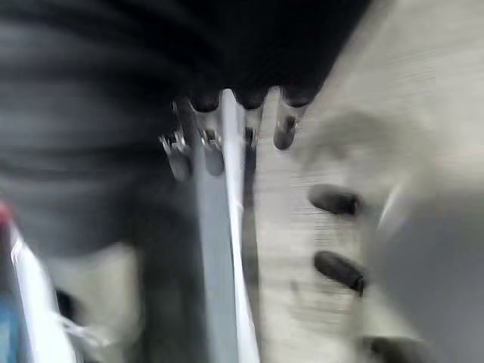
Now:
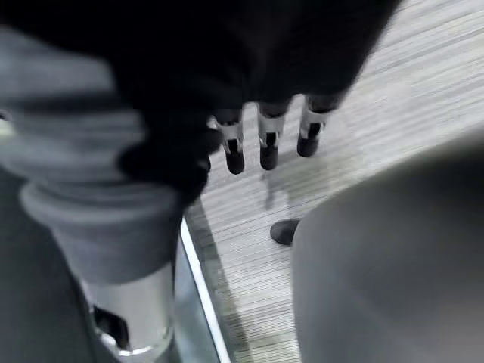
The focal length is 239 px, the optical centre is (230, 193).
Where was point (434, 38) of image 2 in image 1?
out of view
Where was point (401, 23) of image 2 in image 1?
out of view
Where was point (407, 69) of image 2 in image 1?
out of view
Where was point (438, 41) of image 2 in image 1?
out of view
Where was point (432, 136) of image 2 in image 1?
out of view
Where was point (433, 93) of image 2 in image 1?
out of view
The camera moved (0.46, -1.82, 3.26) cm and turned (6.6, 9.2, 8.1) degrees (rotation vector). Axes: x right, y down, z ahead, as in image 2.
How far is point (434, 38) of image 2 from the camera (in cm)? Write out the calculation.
In image 1: out of view, so can't triangulate
Depth ≈ 54.6 cm
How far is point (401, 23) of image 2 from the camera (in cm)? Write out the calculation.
In image 1: out of view, so can't triangulate
Depth ≈ 56.1 cm
